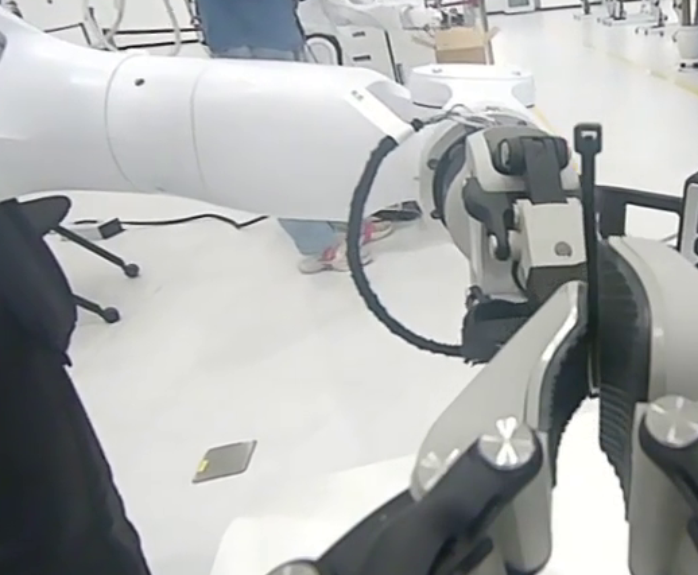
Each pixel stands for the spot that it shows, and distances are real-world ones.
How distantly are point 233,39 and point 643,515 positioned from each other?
2116 mm

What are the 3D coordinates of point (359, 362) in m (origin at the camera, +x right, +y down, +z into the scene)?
(0.053, 0.235, 2.018)

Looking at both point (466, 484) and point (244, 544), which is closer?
point (466, 484)

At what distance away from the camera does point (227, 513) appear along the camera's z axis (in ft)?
5.269

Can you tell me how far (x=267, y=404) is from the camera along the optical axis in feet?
6.423

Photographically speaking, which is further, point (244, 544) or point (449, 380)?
point (449, 380)

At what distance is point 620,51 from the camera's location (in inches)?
214.10

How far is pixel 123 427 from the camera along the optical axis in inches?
80.57

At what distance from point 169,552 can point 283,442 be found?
1.122 feet

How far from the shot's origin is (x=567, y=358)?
0.102 metres

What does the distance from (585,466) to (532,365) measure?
44.0 centimetres

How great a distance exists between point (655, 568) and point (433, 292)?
2250 millimetres

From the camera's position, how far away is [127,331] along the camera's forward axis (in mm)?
2589

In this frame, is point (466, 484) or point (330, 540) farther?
point (330, 540)

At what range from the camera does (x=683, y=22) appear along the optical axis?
475.7 centimetres

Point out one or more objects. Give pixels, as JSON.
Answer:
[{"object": "black zip tie", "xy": [592, 206]}]

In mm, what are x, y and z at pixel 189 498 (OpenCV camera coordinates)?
(-333, 502, 1693)

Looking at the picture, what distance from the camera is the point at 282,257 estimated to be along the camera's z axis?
2.926 meters
